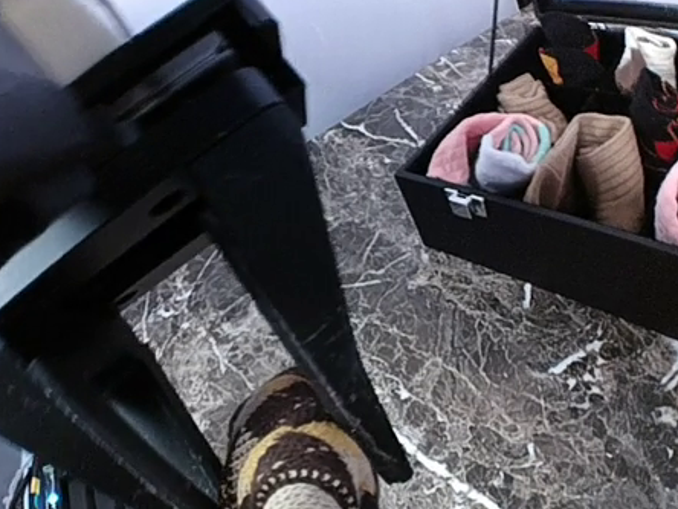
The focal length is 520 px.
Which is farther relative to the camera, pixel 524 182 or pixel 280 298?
pixel 524 182

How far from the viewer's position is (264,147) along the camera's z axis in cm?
8.3

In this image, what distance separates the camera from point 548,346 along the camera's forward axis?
31.4 centimetres

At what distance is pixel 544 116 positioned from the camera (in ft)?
1.30

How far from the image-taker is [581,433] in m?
0.27

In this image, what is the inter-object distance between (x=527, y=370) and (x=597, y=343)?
0.05 m

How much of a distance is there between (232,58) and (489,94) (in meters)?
0.37

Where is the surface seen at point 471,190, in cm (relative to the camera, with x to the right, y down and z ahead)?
(8.5, -4.1, 32.8)

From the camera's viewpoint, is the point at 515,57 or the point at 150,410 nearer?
the point at 150,410

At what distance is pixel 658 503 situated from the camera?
0.718 feet

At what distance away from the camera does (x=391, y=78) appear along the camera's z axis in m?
0.68

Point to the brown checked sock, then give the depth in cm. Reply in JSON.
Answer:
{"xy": [297, 486], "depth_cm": 7.7}

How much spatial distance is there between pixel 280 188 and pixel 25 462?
49.8 cm

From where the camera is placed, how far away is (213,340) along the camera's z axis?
17.60 inches

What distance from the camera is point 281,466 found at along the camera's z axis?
80mm

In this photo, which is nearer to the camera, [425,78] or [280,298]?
[280,298]

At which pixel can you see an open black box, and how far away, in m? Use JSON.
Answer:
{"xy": [594, 272], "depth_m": 0.292}

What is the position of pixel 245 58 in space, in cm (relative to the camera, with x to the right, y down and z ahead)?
(-1.7, -3.7, 9.3)

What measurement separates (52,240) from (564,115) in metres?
0.42
